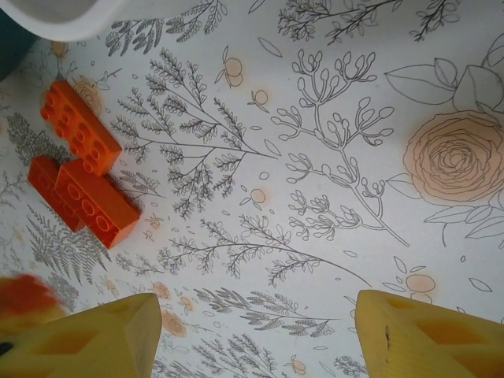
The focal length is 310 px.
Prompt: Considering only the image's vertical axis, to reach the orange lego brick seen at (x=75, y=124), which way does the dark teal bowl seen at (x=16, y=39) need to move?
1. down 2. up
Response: 1.

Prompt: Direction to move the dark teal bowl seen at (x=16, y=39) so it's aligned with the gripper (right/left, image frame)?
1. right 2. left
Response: 1.

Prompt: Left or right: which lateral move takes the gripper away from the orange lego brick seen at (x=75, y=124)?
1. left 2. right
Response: 2.

